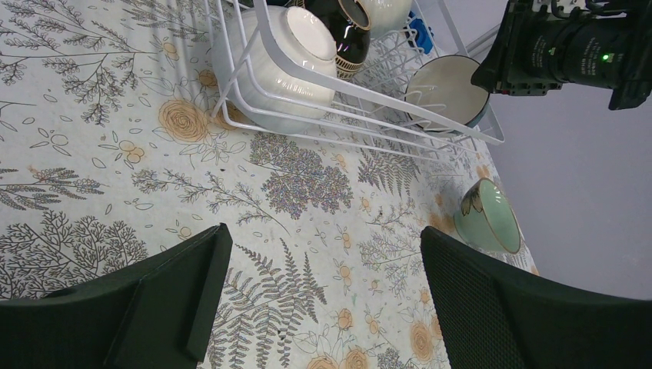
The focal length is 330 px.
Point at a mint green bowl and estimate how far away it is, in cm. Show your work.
Position in the image: (485, 219)
Edge pixels: (464, 195), (514, 253)
Apparent size = sqrt((514 - 464)^2 + (253 - 195)^2) = 77 px
Physical size ≈ 10.8 cm
Distance = focal length * physical size / apparent size = 330 * 10.8 / 77 = 46.3 cm
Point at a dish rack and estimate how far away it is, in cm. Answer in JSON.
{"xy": [365, 132], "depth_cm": 42.4}
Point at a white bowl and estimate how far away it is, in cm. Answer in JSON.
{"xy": [302, 34], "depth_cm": 26.3}
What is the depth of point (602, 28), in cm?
27.6
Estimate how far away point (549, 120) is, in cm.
76.1
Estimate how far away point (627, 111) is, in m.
0.67
